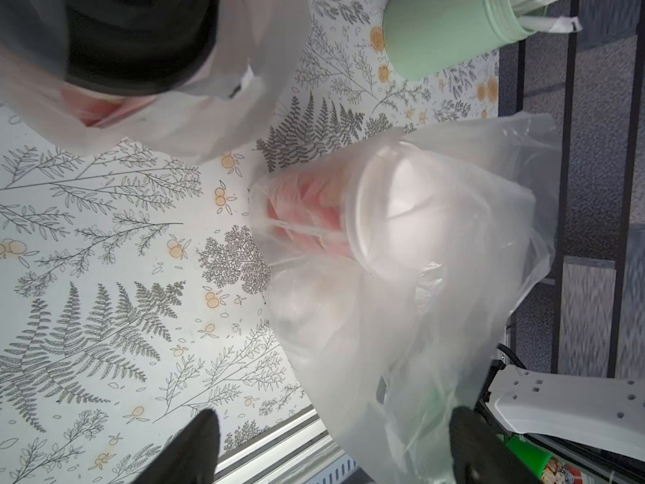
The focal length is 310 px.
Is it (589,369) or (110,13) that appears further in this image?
(589,369)

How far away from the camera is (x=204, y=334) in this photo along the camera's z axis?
31.1 cm

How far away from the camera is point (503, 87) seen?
0.645 m

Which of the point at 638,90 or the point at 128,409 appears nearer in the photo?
the point at 128,409

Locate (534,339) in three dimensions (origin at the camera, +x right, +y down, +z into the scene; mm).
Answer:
(471, 202, 665)

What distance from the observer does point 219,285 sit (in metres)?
0.315

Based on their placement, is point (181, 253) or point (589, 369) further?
point (589, 369)

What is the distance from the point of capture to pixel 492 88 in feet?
1.871

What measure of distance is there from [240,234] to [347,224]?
164 mm

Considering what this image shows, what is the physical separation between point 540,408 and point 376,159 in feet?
1.029

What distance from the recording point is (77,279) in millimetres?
250

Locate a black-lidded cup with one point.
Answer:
[140,34]

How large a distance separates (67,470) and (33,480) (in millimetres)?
20

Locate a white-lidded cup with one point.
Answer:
[399, 223]

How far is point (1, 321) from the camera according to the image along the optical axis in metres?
0.227

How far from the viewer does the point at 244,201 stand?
0.322m

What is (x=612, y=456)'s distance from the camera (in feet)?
0.870

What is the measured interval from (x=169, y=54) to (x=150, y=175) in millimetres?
179

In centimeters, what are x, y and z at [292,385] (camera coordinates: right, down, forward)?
(-3.7, 16.6, 37.6)
